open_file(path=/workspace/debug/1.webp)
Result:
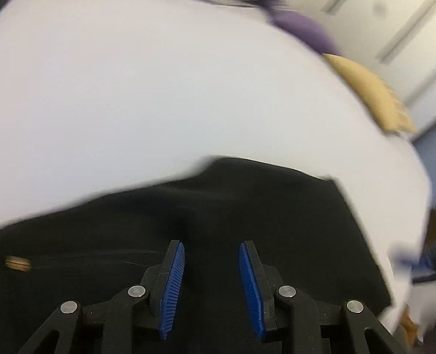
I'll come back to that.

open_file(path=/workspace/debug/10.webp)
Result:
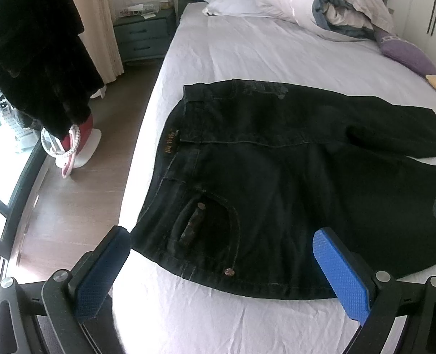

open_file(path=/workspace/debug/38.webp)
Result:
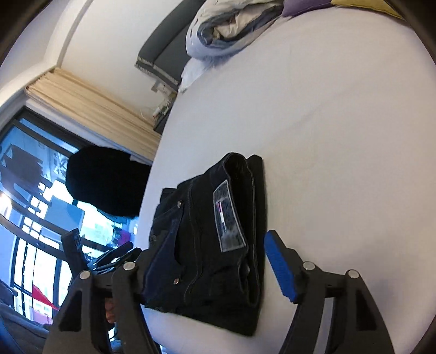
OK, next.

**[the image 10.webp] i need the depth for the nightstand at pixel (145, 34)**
1362 millimetres

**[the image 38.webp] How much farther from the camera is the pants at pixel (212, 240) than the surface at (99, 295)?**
136 millimetres

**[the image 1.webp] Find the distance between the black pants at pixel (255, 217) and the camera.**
231 millimetres

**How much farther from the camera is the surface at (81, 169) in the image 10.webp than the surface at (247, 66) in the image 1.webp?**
644 millimetres

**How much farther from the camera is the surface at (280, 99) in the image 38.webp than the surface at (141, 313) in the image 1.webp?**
159 millimetres

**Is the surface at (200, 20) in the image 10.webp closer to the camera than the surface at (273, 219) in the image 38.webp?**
No

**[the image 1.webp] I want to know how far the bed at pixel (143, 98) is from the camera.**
261 millimetres

